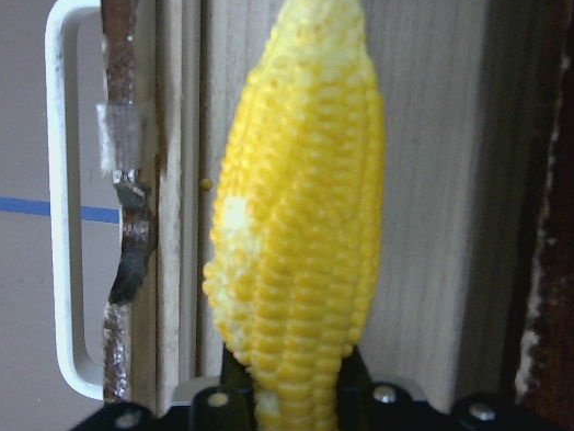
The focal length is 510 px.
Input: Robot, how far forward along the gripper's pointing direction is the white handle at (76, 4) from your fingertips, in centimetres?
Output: 3.8
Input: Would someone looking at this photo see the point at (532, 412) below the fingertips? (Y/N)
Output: Y
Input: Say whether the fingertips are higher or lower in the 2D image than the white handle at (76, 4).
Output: lower
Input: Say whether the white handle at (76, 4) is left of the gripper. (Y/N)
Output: Y
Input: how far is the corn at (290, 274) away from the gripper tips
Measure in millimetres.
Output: 51
